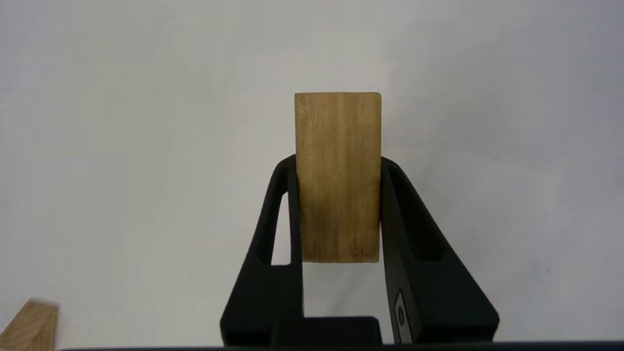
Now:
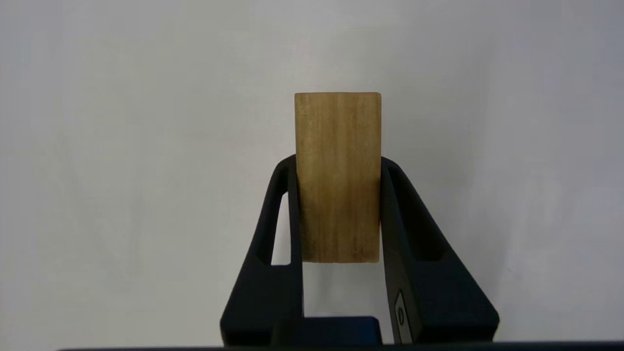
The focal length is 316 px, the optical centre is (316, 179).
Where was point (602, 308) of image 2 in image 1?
[601, 321]
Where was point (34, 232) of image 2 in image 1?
[190, 119]
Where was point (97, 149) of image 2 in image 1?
[261, 73]
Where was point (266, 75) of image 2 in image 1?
[412, 60]
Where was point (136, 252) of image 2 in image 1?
[262, 160]
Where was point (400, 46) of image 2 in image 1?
[522, 72]
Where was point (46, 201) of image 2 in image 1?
[207, 99]
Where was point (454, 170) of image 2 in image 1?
[527, 179]
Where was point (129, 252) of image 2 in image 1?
[257, 158]
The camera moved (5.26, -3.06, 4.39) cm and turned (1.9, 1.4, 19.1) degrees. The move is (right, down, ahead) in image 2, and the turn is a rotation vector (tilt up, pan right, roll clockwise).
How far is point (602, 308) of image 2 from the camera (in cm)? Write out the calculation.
In image 1: (601, 321)
Lens distortion: small
Without the rotation = (601, 321) rotated by (-1.9, -1.4, -19.1) degrees = (622, 231)
Disparity in y = 231 - 308 = -77 px
Pixels from centre = 231 - 179 = 52 px
Depth = (focal length * move down - pixels from centre * move ahead) / disparity = (316 * (-3.06) - 52 * 4.39) / (-77) = (-966.96 - 228.28) / (-77) = -1195.24 / (-77) = 15.5 cm
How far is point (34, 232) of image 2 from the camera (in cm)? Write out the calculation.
In image 1: (190, 119)
Lens distortion: small
Without the rotation = (190, 119) rotated by (-1.9, -1.4, -19.1) degrees = (170, 175)
Disparity in x = 170 - 34 = 136 px
Pixels from centre = 170 - 316 = -146 px
Depth = (focal length * move right - pixels from centre * move ahead) / disparity = (316 * 5.26 - (-146) * 4.39) / 136 = (1662.16 - (-640.94)) / 136 = 2303.1 / 136 = 16.9 cm
